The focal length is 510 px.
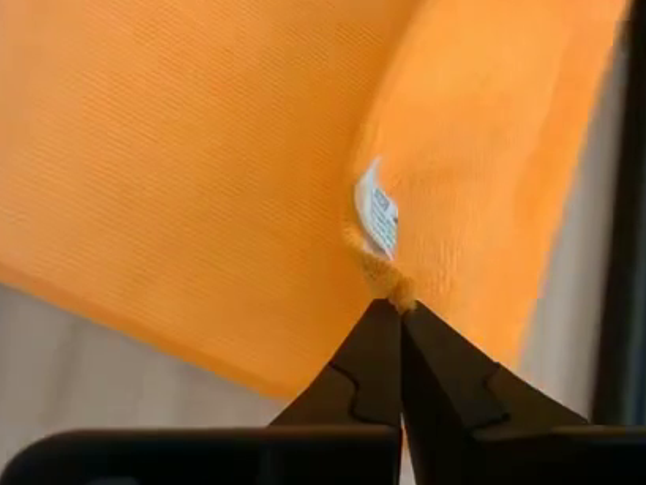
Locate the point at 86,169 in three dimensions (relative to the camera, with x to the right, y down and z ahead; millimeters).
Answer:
(-76, -24, 171)

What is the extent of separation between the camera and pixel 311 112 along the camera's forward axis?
19.8 centimetres

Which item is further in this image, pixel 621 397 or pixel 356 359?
pixel 621 397

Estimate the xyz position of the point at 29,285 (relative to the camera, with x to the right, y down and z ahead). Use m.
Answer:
(-0.089, 0.013, 0.162)

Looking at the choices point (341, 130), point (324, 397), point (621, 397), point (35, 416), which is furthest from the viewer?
point (621, 397)

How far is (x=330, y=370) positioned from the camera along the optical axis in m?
0.073

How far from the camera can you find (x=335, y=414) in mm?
61

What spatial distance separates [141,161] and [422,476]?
0.137 m

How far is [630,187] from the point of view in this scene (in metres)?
0.254

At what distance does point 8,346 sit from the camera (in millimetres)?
159

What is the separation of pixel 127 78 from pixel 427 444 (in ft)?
0.507

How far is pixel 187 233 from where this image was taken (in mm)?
179

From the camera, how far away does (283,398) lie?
0.610 ft

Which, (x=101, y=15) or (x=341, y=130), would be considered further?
(x=341, y=130)

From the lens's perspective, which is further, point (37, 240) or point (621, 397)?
point (621, 397)

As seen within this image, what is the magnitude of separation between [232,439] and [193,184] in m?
0.154

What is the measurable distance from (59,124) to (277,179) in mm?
72

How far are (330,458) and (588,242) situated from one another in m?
0.252

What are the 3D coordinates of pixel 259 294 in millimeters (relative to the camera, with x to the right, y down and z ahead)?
(-22, 18, 185)

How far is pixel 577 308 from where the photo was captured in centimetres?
24.2

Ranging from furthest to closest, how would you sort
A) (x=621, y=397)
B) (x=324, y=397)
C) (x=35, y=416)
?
(x=621, y=397) → (x=35, y=416) → (x=324, y=397)

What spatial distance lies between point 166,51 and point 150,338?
0.324 feet

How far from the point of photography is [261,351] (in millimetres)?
184
